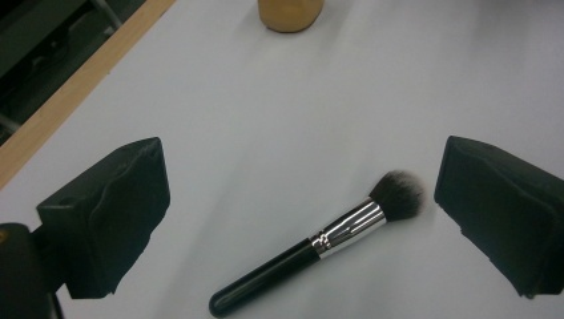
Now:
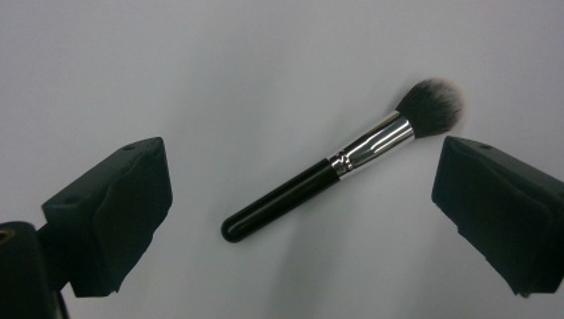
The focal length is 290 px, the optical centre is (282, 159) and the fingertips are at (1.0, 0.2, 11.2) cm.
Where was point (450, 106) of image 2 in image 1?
[411, 191]
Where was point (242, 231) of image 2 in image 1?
[228, 305]
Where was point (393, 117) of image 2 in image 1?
[365, 202]
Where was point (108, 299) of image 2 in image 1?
out of view
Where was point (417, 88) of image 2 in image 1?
[383, 178]
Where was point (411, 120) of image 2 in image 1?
[381, 204]
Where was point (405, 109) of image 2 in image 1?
[375, 195]
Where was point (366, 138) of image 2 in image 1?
[342, 220]
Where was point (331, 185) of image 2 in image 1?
[312, 264]
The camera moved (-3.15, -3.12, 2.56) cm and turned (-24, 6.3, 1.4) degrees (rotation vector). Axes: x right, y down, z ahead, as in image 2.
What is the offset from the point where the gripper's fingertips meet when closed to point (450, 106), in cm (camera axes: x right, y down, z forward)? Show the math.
Match in image 1: (411, 191)
Lens distortion: small
Corrected for the turn = (411, 191) rotated by (24, -6.3, -1.4) degrees = (378, 65)
Disparity in x = 378 - 450 = -72 px
Pixels from centre = 378 - 282 = 96 px
Depth = (focal length * move right - pixels from centre * move ahead) / disparity = (290 * (-3.15) - 96 * 2.56) / (-72) = (-913.5 - 245.76) / (-72) = -1159.26 / (-72) = 16.1 cm
Right of the camera = (x - centre x) * depth / focal length = (450 - 282) * 16.1 / 290 = 9.3 cm
Down from the camera = (y - centre y) * depth / focal length = (106 - 159) * 16.1 / 290 = -2.9 cm
Offset = (right, down, depth) - fingertips = (9.3, -2.9, 16.1) - (1.0, 0.2, 11.2) = (8.3, -3.1, 4.9) cm
Between the fingers? no
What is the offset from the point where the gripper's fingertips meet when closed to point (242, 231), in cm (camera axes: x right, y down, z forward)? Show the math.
Match in image 1: (228, 305)
Lens distortion: small
Corrected for the turn = (228, 305) rotated by (24, -6.3, -1.4) degrees = (203, 176)
Disparity in y = 176 - 231 = -55 px
Pixels from centre = 176 - 159 = 17 px
Depth = (focal length * move down - pixels from centre * move ahead) / disparity = (290 * (-3.12) - 17 * 2.56) / (-55) = (-904.8 - 43.52) / (-55) = -948.32 / (-55) = 17.2 cm
Right of the camera = (x - centre x) * depth / focal length = (242 - 282) * 17.2 / 290 = -2.4 cm
Down from the camera = (y - centre y) * depth / focal length = (231 - 159) * 17.2 / 290 = 4.3 cm
Offset = (right, down, depth) - fingertips = (-2.4, 4.3, 17.2) - (1.0, 0.2, 11.2) = (-3.4, 4.1, 6.0) cm
Between the fingers? no
